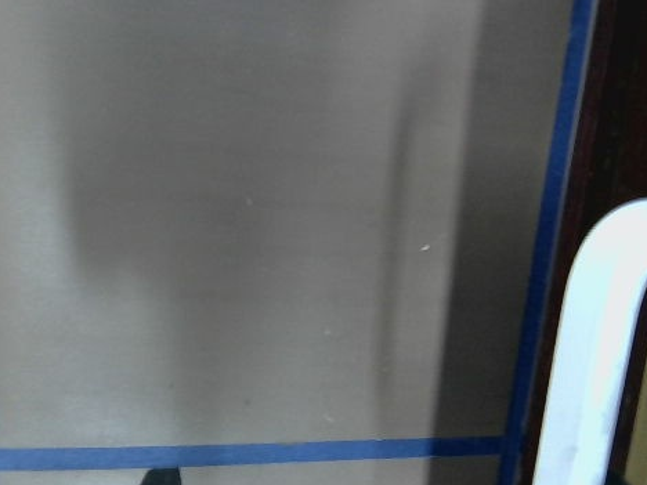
Estimate the distance from the camera to the point at (94,134). Tell me briefly.
Around 24.3 cm.
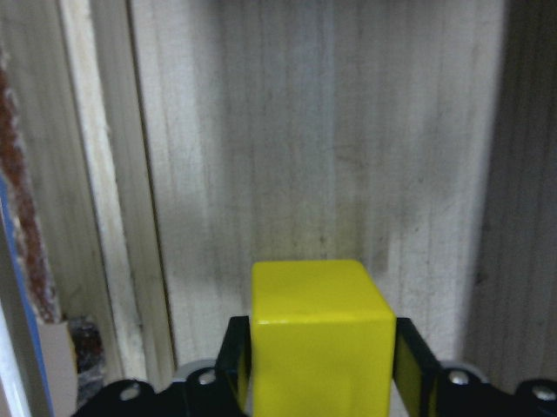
Estimate the distance from the camera to the point at (265,198). Tell me briefly.
Around 17.0 cm.
